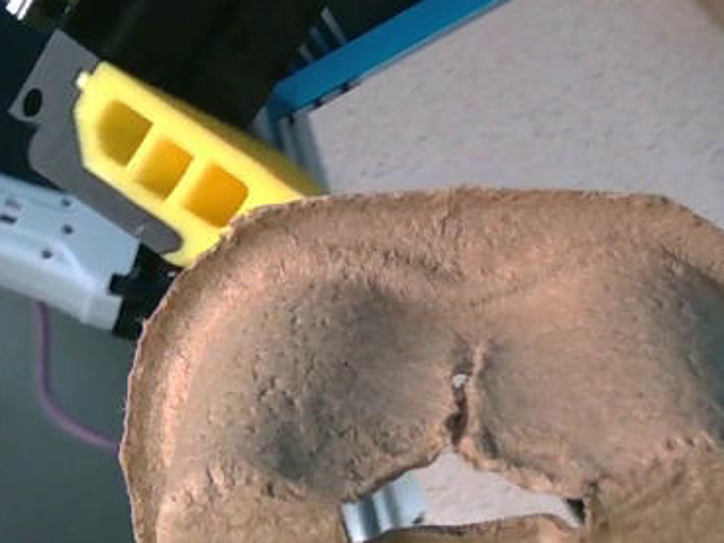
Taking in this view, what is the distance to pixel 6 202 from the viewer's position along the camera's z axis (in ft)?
1.449

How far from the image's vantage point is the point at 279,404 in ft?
0.260

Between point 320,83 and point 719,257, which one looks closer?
point 719,257

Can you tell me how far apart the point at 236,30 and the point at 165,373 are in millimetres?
124

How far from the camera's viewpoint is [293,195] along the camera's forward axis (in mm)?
148

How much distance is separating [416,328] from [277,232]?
2.5 cm

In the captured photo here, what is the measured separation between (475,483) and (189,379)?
1.259ft

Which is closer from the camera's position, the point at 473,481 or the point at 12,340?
the point at 473,481

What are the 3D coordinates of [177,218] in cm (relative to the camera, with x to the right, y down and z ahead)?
(-3.5, -1.0, 15.4)

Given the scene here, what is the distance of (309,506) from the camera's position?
0.071m

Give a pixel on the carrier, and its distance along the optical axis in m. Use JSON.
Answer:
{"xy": [477, 445], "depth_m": 0.073}

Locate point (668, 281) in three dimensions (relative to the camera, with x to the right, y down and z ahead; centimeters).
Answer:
(3.7, 0.1, 9.0)

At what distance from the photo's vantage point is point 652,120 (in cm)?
53.4

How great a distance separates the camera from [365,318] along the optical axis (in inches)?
3.57

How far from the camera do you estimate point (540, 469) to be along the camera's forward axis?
6.8 centimetres

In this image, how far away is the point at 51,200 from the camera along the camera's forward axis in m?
0.451

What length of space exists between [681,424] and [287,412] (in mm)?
38

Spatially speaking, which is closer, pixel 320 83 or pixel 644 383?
pixel 644 383
